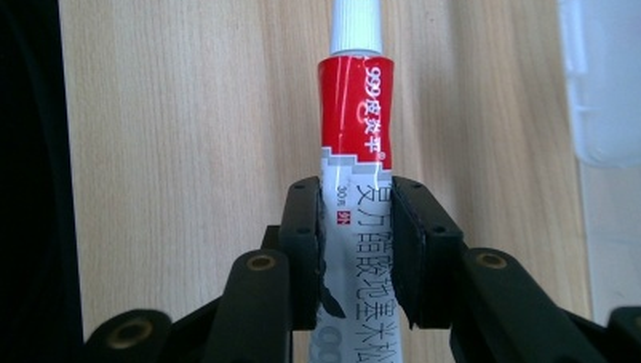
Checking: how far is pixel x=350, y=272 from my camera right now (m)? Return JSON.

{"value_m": 0.093}

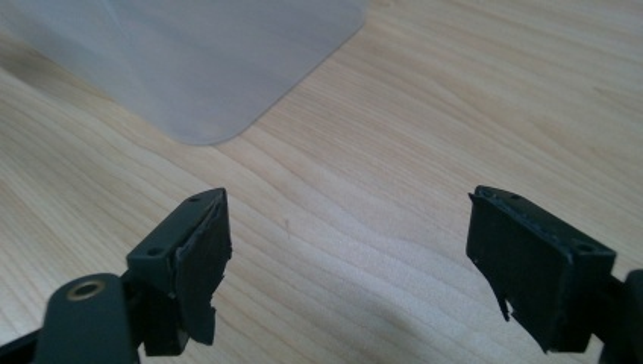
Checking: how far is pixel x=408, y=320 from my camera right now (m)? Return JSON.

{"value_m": 0.129}

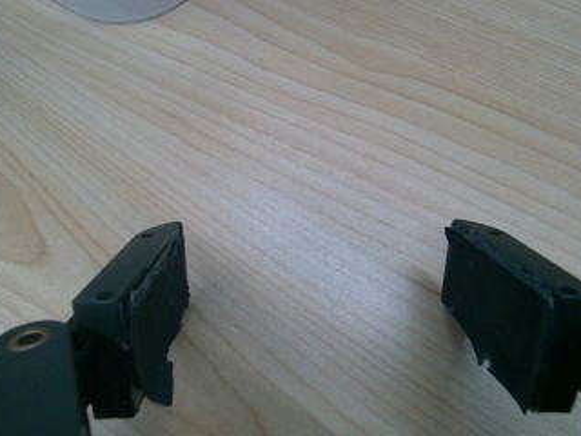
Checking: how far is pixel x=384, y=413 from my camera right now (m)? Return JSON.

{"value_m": 0.092}

